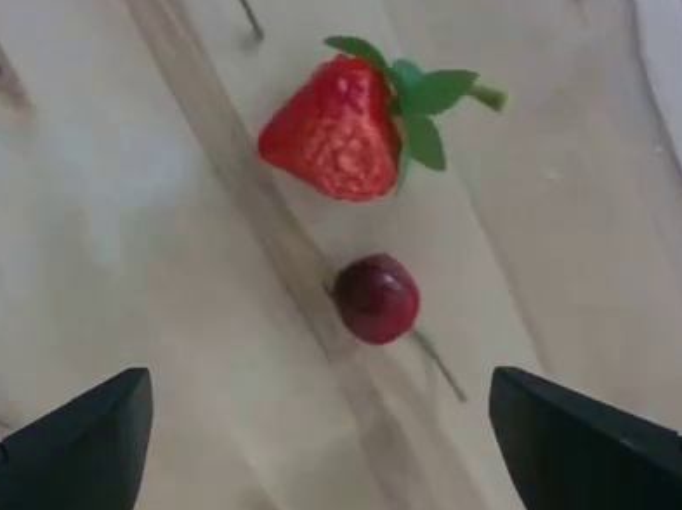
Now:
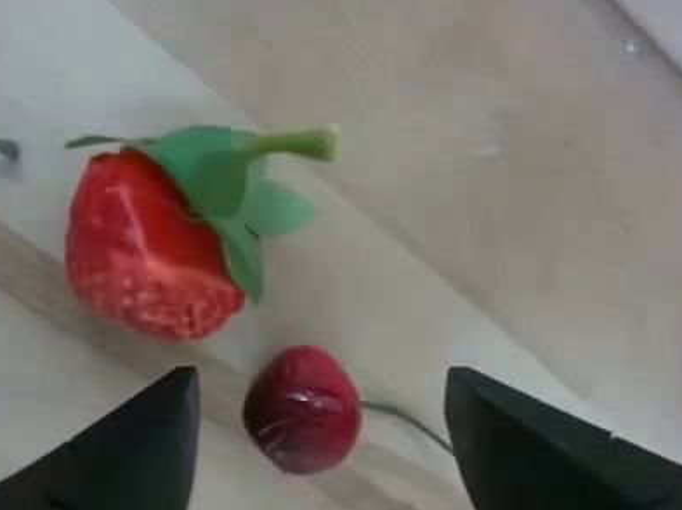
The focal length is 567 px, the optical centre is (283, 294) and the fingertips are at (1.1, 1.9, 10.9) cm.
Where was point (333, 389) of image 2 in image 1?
[409, 284]
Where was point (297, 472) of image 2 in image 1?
[358, 336]
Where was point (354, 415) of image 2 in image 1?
[416, 308]
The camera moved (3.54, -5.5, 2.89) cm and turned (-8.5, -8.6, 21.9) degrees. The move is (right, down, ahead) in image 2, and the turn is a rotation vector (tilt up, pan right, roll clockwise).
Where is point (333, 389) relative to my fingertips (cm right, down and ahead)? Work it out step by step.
In image 1: (409, 284)
Lens distortion: small
Without the rotation = (409, 284) rotated by (8.5, 8.6, -21.9) degrees = (473, 132)
Disparity in y = 132 - 389 = -257 px
Pixels from centre = 132 - 294 = -162 px
Depth = (focal length × move down - pixels from centre × move ahead) / disparity = (567 × (-5.5) - (-162) × 2.89) / (-257) = (-3118.5 - (-468.18)) / (-257) = -2650.32 / (-257) = 10.3 cm
Right of the camera = (x - centre x) × depth / focal length = (333 - 283) × 10.3 / 567 = 0.9 cm
Down from the camera = (y - centre y) × depth / focal length = (389 - 294) × 10.3 / 567 = 1.7 cm
Offset = (right, down, depth) - fingertips = (0.9, 1.7, 10.3) - (1.1, 1.9, 10.9) = (-0.2, -0.2, -0.6) cm
Between the fingers? yes
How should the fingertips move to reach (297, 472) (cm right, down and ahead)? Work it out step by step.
In image 1: (358, 336)
Lens distortion: small
Without the rotation = (358, 336) rotated by (8.5, 8.6, -21.9) degrees = (440, 205)
Disparity in y = 205 - 472 = -267 px
Pixels from centre = 205 - 294 = -89 px
Depth = (focal length × move down - pixels from centre × move ahead) / disparity = (567 × (-5.5) - (-89) × 2.89) / (-267) = (-3118.5 - (-257.21)) / (-267) = -2861.29 / (-267) = 10.7 cm
Right of the camera = (x - centre x) × depth / focal length = (297 - 283) × 10.7 / 567 = 0.3 cm
Down from the camera = (y - centre y) × depth / focal length = (472 - 294) × 10.7 / 567 = 3.4 cm
Offset = (right, down, depth) - fingertips = (0.3, 3.4, 10.7) - (1.1, 1.9, 10.9) = (-0.8, 1.5, -0.2) cm
Between the fingers? maybe
